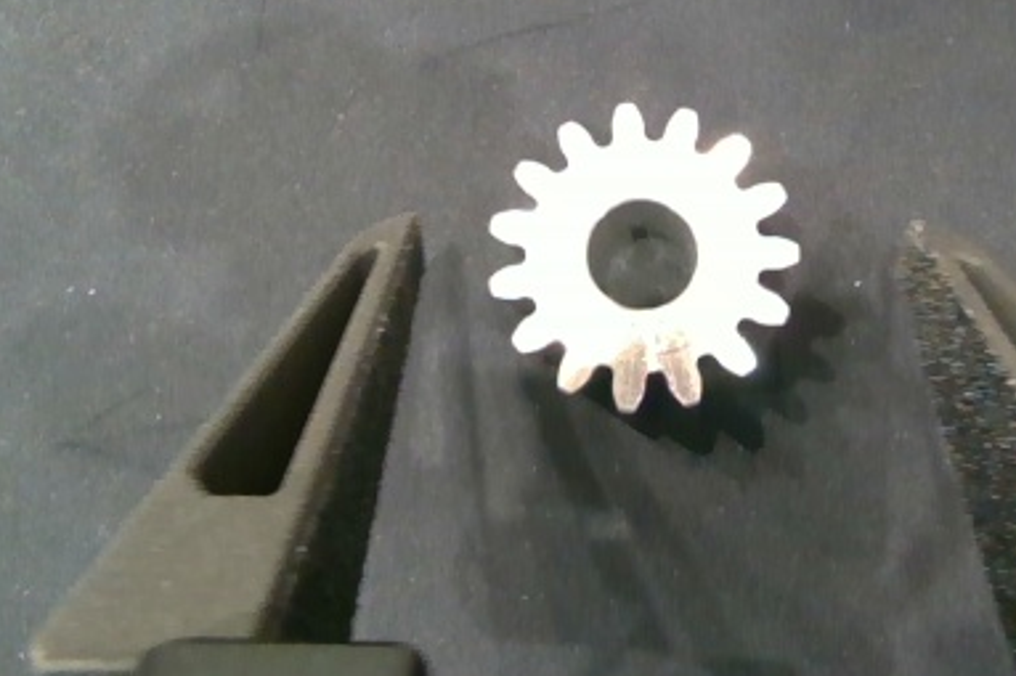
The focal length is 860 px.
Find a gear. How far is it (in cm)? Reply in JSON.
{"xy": [656, 176], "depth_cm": 11.8}
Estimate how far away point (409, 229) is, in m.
0.12
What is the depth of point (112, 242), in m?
0.15
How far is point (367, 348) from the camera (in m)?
0.09
